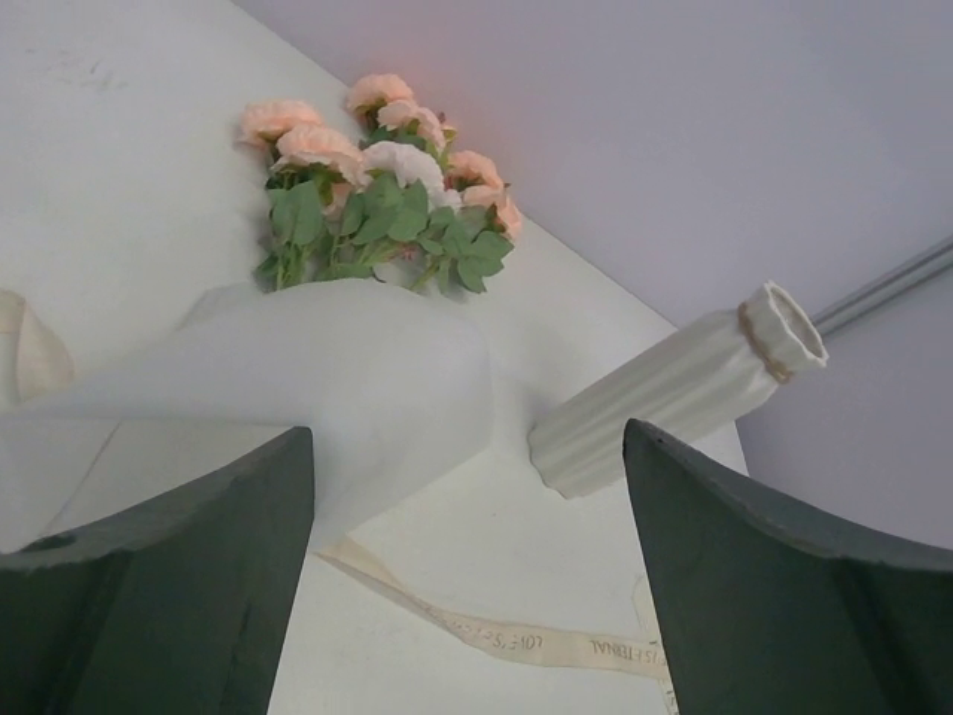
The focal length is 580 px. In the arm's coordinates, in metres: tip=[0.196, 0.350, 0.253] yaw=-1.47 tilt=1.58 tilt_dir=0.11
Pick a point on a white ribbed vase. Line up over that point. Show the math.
White ribbed vase: at (712, 371)
Where the gripper would land: (221, 639)
Offset right in the picture ≈ 0.242 m
Offset up in the picture ≈ 0.178 m
Picture right, in the arm's axes = (cos(yaw), sin(yaw)) = (cos(-1.47), sin(-1.47)) = (0.101, -0.995)
Picture up, in the arm's axes = (-sin(yaw), cos(yaw)) = (0.995, 0.101)
Move = offset right · picture right + offset up · picture up = 0.242 · (0.101, -0.995) + 0.178 · (0.995, 0.101) = (0.202, -0.223) m
Goal = tip + move = (0.196, 0.350) + (0.202, -0.223) = (0.398, 0.127) m
Distance to move = √(0.202² + (-0.223)²) = 0.301 m
Lined up already (within 0.02 m)? 0.301 ≥ 0.02, so no
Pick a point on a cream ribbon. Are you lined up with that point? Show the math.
Cream ribbon: at (45, 365)
Where the gripper would land: (221, 639)
Offset right in the picture ≈ -0.129 m
Offset up in the picture ≈ 0.117 m
Picture right, in the arm's axes = (cos(yaw), sin(yaw)) = (cos(-1.47), sin(-1.47)) = (0.101, -0.995)
Picture up, in the arm's axes = (-sin(yaw), cos(yaw)) = (0.995, 0.101)
Move = offset right · picture right + offset up · picture up = -0.129 · (0.101, -0.995) + 0.117 · (0.995, 0.101) = (0.103, 0.140) m
Goal = tip + move = (0.196, 0.350) + (0.103, 0.140) = (0.299, 0.490) m
Distance to move = √(0.103² + 0.140²) = 0.174 m
Lined up (within 0.02 m)? 0.174 ≥ 0.02, so no
